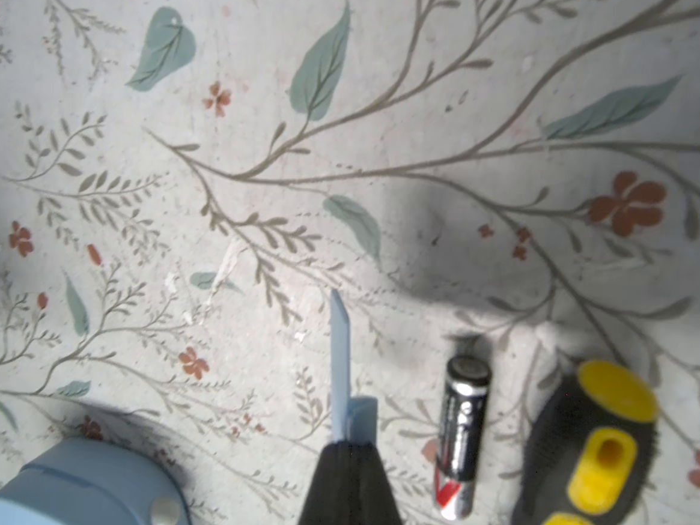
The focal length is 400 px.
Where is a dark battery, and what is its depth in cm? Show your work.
Position in the image: (465, 375)
Opposite edges: (450, 519), (470, 357)
Apparent span = √((470 - 450)² + (519 - 357)²) = 163 px
Actual span ≈ 5.1 cm
Depth = focal length × actual span / apparent span = 400 × 5.1 / 163 = 12.5 cm
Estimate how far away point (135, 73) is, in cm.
14.9
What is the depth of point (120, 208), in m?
0.17
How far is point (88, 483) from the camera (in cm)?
18.3
